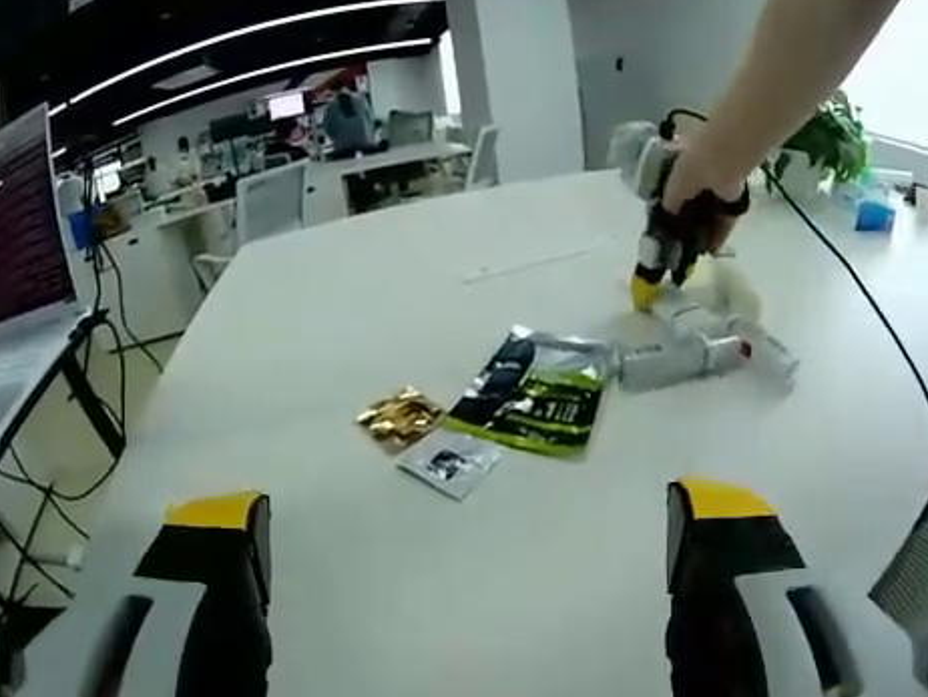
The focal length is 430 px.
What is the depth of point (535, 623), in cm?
17.7
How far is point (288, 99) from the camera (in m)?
4.37
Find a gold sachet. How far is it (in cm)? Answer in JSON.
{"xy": [398, 416], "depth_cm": 35.2}
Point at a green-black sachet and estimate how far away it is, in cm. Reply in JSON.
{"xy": [535, 396], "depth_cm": 35.1}
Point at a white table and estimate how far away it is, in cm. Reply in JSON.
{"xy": [422, 298], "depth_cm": 57.0}
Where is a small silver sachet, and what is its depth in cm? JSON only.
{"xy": [452, 471], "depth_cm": 29.0}
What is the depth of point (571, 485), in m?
0.26
